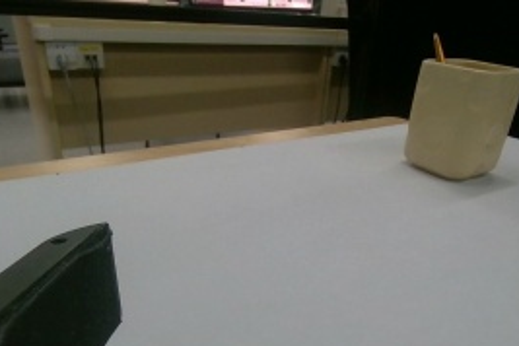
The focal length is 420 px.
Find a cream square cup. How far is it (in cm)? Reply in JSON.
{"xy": [469, 90], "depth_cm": 39.7}
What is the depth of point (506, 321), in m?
0.25
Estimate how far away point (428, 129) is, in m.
0.44
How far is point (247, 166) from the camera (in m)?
0.44
